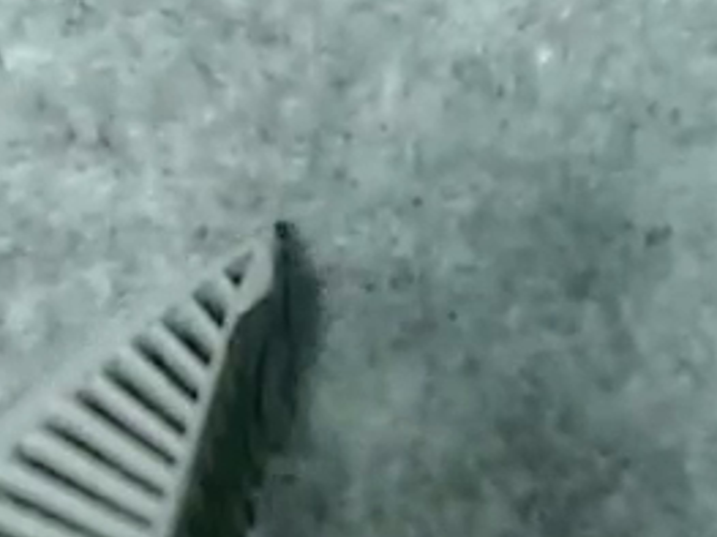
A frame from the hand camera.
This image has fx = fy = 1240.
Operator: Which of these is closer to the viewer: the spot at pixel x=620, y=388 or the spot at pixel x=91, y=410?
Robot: the spot at pixel x=91, y=410
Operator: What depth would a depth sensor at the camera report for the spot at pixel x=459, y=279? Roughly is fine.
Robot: 15 centimetres
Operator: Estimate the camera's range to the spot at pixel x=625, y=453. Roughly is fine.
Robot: 15 centimetres
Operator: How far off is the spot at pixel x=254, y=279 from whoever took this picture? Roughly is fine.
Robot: 13 centimetres
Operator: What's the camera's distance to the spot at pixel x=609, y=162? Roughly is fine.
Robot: 14 centimetres
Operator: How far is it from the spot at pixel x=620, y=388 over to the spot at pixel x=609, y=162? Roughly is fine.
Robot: 3 centimetres
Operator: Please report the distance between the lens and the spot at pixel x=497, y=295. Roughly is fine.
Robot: 15 centimetres
